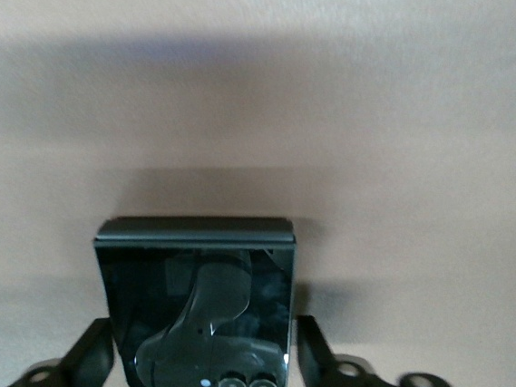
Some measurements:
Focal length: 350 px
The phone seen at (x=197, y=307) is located 3.5 centimetres from the end effector's fingertips.
